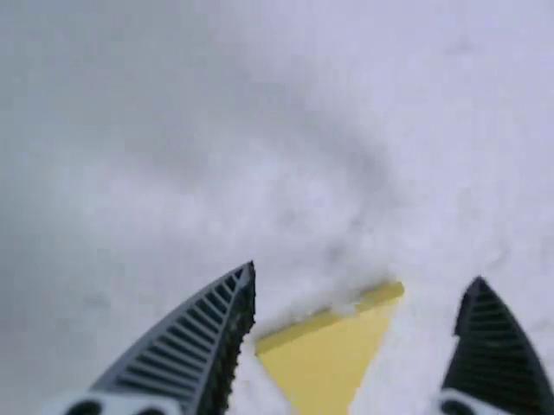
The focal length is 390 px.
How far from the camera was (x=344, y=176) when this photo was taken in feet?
0.471

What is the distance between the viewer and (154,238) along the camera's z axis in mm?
152

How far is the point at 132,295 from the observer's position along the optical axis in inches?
6.39

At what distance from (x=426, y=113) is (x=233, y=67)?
0.222 feet

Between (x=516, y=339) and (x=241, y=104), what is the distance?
10.3cm

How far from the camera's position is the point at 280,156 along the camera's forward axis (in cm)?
14.0

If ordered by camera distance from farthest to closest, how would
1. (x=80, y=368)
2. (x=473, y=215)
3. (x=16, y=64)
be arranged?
(x=80, y=368)
(x=473, y=215)
(x=16, y=64)

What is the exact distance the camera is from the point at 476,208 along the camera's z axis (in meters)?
0.149

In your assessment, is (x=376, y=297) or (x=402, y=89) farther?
(x=376, y=297)

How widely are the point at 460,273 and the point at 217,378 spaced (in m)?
0.114

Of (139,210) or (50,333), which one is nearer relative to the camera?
(139,210)

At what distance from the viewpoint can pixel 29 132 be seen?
137 millimetres

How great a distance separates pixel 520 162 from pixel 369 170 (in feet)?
0.179

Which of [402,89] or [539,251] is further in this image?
[539,251]

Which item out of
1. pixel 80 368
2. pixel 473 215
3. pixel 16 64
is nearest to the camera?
pixel 16 64

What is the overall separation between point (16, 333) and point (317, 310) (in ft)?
0.429

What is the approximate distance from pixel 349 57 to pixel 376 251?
0.073 metres

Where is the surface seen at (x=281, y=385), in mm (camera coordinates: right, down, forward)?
(2, 82, 182)

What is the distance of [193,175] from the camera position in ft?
0.468

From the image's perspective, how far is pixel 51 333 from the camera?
170mm

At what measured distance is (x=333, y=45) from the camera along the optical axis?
0.127 m

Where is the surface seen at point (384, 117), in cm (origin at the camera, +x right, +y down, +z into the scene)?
(3.7, -3.1, 13.5)

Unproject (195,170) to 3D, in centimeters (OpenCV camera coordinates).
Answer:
(-3.0, -1.4, 14.2)
